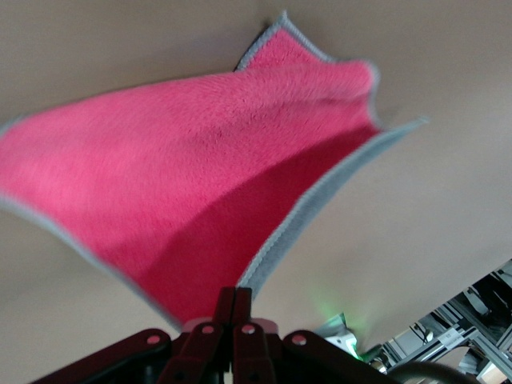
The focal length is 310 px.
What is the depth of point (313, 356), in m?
0.100
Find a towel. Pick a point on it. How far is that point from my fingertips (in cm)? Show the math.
Where the fingertips would meet: at (237, 306), depth ≈ 16.4 cm
Towel: at (184, 184), depth ≈ 23.3 cm
Ahead = object depth − fingertip depth = 23.3 − 16.4 = 6.9 cm
Right of the fingertips ≈ -4.4 cm
Down from the fingertips ≈ -6.6 cm
Distance = √(ahead² + right² + down²) = √(6.9² + (-4.4)² + (-6.6)²) = 10.5 cm
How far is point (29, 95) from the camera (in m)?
0.165
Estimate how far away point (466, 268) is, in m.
0.646
